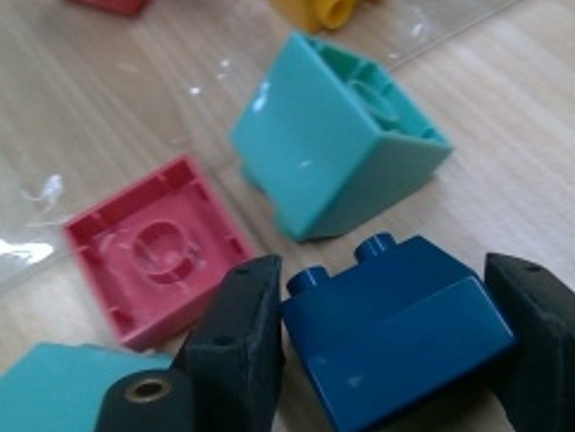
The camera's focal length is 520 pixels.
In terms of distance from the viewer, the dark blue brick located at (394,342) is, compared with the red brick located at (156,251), closer.
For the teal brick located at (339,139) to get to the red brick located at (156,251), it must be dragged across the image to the left.
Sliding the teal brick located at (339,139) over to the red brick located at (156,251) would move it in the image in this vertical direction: down.
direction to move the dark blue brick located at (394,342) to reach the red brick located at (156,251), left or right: left
